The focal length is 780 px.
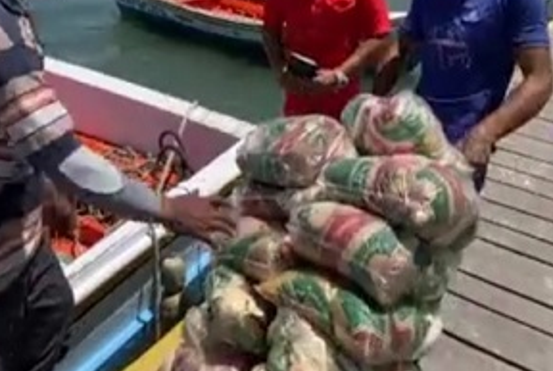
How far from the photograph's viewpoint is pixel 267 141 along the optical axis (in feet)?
6.84

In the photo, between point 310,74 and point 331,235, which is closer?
point 331,235

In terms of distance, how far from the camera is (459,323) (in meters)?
3.29

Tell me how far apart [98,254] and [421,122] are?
1717mm

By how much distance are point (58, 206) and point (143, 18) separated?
12164 millimetres

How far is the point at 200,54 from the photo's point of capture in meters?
13.3

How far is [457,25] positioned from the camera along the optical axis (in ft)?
9.42

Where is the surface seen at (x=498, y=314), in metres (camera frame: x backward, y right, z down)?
(-3.39, 0.92, 0.53)

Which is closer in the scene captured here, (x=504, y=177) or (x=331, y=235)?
(x=331, y=235)

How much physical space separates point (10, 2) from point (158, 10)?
1224 cm

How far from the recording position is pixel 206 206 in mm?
2021

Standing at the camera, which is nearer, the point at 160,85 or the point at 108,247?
the point at 108,247

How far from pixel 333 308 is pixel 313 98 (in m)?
1.99

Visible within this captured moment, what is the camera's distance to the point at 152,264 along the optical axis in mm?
3428

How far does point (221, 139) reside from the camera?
4648mm

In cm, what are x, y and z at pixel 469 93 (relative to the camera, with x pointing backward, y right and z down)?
(-295, 72, -35)

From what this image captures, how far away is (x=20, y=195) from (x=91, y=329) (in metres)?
1.39

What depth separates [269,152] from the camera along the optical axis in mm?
2062

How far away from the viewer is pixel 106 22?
54.2 feet

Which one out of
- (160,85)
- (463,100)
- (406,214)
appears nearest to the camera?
(406,214)

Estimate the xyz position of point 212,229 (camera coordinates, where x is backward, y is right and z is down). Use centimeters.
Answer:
(-203, -17, 11)

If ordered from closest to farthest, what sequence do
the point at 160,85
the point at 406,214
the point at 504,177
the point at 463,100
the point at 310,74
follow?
the point at 406,214 < the point at 463,100 < the point at 310,74 < the point at 504,177 < the point at 160,85

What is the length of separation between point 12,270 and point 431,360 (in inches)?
66.2
